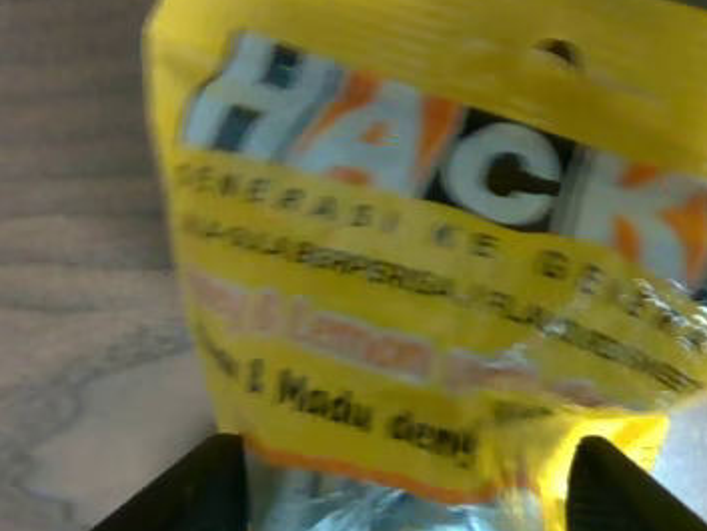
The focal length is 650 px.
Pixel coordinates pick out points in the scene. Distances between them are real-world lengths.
distance from pixel [507, 145] to pixel [439, 485] is roughly 1.9 inches
A string stretched from pixel [445, 423] to pixel [227, 487] would measure 1.2 inches.
The estimated distance from pixel [65, 183] to pixel [343, 393] is 2.8 inches.
Of pixel [445, 423] and pixel [65, 183], the one sitting further away is pixel [65, 183].
